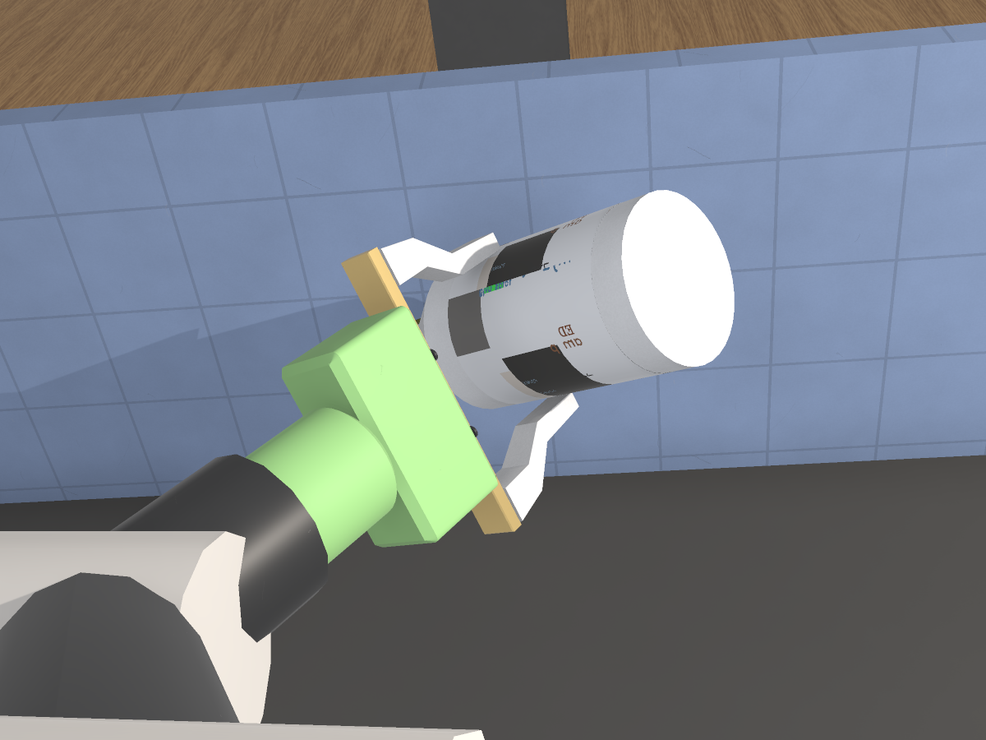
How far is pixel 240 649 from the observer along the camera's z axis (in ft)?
1.127

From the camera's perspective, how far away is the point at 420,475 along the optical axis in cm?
41.3

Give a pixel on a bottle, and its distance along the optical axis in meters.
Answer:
(585,305), 0.426 meters

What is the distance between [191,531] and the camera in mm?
336

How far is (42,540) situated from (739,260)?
1.113 feet

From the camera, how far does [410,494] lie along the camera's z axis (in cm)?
40.9

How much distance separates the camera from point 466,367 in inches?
18.92

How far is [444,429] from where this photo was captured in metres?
0.424

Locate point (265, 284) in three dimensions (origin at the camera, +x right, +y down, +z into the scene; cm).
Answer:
(-11.2, -4.2, 56.2)

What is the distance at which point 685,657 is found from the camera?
0.514 metres

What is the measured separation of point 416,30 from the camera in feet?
11.322

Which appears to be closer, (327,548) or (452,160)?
(327,548)

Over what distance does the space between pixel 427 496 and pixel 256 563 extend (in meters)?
0.082

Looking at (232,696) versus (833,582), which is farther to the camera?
(833,582)

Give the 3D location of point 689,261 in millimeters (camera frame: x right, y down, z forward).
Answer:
(76, -42, 442)

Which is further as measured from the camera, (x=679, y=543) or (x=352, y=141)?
(x=679, y=543)

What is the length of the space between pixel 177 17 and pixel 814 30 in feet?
6.850

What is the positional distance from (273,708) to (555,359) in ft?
0.695
